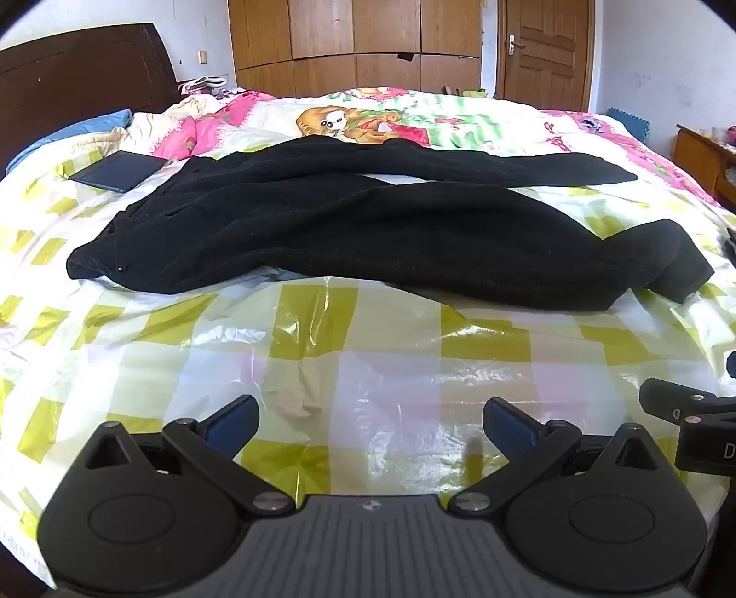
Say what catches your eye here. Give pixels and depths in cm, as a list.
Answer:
- checked plastic-covered bed (322, 359): 19.6 cm

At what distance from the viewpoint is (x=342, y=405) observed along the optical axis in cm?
17.5

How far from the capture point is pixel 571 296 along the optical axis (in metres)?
0.24

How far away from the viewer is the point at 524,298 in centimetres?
23.6

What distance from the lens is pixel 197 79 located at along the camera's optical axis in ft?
3.69

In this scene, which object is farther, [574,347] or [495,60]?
[495,60]

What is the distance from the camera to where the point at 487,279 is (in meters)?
0.25

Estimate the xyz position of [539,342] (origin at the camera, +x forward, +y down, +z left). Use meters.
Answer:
(0.194, 0.013, -0.103)

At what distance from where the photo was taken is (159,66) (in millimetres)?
923

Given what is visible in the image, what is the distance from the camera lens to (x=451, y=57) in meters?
1.70

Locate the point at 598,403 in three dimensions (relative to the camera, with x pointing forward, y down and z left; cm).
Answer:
(16.0, 4.6, -12.8)

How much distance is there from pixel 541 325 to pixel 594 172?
0.46 meters

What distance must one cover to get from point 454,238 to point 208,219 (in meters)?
0.25

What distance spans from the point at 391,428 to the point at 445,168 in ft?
1.17

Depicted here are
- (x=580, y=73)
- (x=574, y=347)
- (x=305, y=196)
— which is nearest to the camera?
(x=574, y=347)

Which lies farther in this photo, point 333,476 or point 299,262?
point 299,262

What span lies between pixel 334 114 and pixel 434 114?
30.1cm

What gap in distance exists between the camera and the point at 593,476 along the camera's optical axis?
0.198 feet
